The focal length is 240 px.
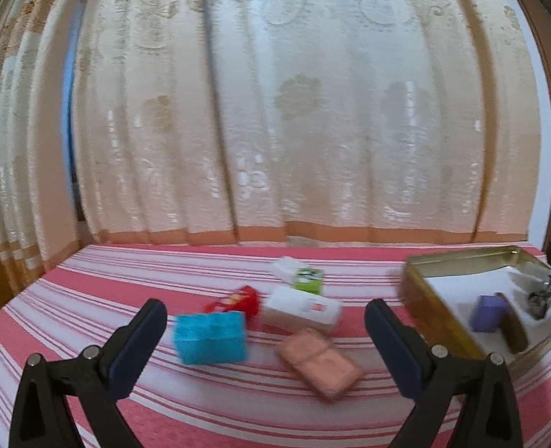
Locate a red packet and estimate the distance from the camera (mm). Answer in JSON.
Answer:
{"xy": [238, 299], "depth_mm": 234}

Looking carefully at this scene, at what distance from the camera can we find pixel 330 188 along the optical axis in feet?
1.284

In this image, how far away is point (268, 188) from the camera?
388mm

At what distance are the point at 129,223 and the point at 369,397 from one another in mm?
509

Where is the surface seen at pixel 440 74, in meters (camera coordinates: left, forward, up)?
(-0.323, 0.312, 0.292)

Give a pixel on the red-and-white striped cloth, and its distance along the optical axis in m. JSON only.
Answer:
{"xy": [232, 414], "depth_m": 0.136}

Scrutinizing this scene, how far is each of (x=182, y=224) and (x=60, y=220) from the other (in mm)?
309

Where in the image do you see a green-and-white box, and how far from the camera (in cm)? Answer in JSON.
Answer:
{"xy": [303, 276], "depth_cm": 27.9}

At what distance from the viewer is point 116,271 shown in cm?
34.3

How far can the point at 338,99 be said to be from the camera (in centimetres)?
32.6

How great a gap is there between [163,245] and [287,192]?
10.71 inches

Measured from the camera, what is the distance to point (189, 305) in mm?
272

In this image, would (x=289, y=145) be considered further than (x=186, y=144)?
Yes

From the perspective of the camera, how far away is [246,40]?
0.975ft

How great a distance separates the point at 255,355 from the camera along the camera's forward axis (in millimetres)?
199

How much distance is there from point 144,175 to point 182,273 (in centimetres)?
20.9

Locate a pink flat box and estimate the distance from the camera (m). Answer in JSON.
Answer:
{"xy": [318, 362], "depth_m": 0.170}

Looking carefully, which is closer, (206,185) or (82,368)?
(82,368)

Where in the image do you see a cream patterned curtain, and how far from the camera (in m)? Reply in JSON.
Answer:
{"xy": [271, 121], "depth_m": 0.395}

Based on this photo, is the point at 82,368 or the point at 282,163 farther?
the point at 282,163

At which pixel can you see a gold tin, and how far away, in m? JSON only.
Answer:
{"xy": [434, 317], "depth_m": 0.183}

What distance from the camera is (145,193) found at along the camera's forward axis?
1.362 feet

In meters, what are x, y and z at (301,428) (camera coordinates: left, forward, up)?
(-0.021, 0.124, -0.146)
